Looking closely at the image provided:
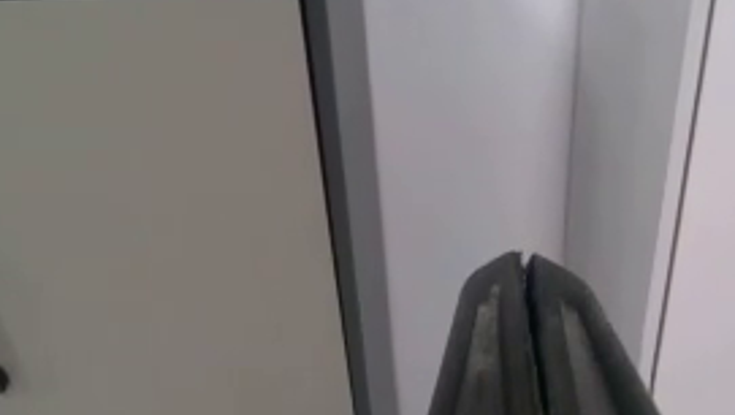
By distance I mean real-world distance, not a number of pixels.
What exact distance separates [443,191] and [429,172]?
22 millimetres

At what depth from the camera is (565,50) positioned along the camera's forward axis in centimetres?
71.3

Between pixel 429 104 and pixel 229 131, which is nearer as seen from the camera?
pixel 229 131

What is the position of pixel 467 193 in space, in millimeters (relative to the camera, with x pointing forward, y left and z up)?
(784, -87, 11)

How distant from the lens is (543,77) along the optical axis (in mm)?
725

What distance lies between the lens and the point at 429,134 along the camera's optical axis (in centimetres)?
75.6

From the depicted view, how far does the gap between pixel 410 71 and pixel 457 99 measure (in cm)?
4.3

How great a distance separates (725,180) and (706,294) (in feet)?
0.251

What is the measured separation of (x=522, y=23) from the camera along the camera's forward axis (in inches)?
27.62

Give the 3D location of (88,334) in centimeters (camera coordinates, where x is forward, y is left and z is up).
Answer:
(53.2, 16.1, -7.5)

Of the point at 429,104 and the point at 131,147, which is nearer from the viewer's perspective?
the point at 131,147

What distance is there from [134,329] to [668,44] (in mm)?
332

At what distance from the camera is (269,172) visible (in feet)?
1.522

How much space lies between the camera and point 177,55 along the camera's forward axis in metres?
0.434

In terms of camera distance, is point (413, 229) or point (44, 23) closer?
point (44, 23)

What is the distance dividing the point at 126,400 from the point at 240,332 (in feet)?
0.314

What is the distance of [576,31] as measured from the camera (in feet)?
2.308

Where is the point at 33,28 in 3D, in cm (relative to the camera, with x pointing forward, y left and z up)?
(43.4, 14.9, 7.9)

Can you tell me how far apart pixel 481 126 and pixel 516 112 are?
0.031m

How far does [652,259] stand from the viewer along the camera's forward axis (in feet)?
1.621

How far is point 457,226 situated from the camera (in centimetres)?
80.2
